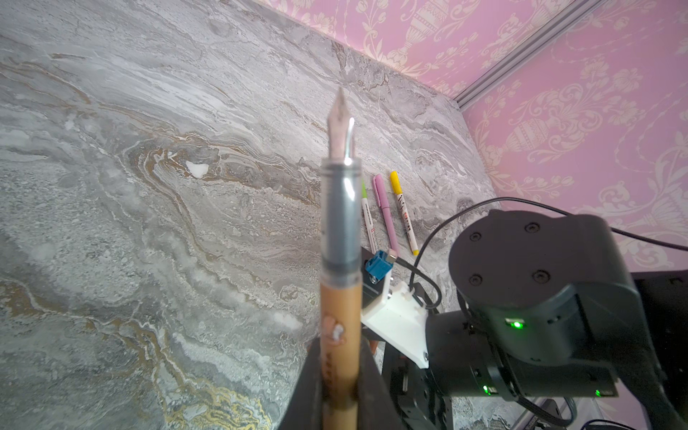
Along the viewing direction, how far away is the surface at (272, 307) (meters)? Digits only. 0.251
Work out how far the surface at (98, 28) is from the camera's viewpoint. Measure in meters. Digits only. 0.255
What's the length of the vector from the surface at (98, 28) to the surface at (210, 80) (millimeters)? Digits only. 108
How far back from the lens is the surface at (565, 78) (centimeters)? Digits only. 61.5
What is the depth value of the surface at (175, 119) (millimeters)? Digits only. 265
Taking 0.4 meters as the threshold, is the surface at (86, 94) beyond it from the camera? Nope.
